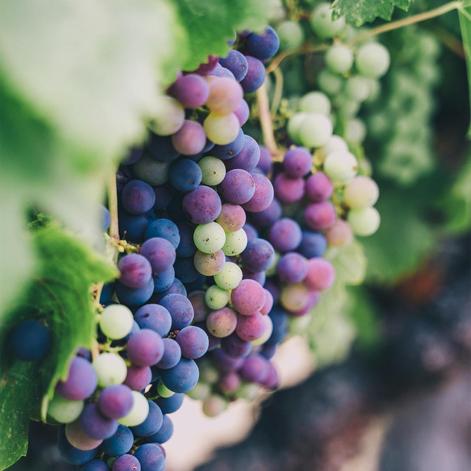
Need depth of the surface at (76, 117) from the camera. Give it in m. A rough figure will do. 0.17 metres
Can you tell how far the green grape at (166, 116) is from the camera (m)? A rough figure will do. 0.23 metres
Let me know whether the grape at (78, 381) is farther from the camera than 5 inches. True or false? true
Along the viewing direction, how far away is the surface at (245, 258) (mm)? 278 millimetres
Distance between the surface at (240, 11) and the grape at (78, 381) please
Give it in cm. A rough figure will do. 13 centimetres
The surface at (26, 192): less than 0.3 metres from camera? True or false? true
